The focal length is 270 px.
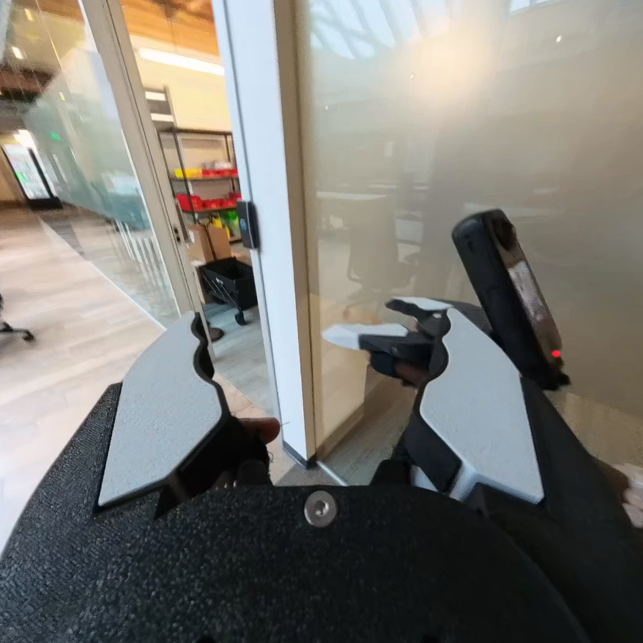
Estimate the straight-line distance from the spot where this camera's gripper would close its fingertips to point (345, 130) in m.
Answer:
0.628

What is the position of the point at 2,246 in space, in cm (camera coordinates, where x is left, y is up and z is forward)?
(580.4, 136.0, 490.3)

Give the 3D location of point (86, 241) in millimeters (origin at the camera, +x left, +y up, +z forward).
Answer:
(3092, 1056, 3550)

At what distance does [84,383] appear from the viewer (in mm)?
1849

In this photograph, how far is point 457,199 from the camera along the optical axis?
512 millimetres

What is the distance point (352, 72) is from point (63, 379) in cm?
247.9

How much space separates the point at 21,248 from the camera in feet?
16.079

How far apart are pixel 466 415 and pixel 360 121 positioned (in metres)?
0.682

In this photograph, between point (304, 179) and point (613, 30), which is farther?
point (304, 179)

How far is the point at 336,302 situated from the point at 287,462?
93.7 cm

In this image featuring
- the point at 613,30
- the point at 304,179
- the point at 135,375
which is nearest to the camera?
the point at 135,375

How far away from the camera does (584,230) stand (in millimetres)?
411

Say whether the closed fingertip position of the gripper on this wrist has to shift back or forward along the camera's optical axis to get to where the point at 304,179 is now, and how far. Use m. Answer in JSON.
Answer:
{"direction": "forward", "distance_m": 0.588}

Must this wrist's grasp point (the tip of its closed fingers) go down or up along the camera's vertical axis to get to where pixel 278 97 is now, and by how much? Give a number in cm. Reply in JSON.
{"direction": "up", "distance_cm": 50.3}

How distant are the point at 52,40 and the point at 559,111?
2644 mm

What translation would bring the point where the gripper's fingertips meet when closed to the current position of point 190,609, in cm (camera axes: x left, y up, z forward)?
(1.9, -5.1, -10.5)

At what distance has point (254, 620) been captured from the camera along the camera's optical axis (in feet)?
0.125

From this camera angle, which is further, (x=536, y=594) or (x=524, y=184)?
(x=524, y=184)

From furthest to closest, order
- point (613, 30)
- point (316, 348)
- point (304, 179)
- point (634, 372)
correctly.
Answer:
point (316, 348), point (304, 179), point (634, 372), point (613, 30)

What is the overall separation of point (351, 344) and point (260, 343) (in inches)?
82.79

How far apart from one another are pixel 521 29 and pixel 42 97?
3476 mm

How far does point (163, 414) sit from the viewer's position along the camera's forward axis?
0.237ft

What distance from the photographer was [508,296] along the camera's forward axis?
0.173m

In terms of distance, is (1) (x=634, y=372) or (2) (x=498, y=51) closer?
(2) (x=498, y=51)

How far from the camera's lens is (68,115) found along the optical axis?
193.2cm

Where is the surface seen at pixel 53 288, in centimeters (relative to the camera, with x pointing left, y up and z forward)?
(331.0, 40.7, 332.6)

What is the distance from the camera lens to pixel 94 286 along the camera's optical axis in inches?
133.02
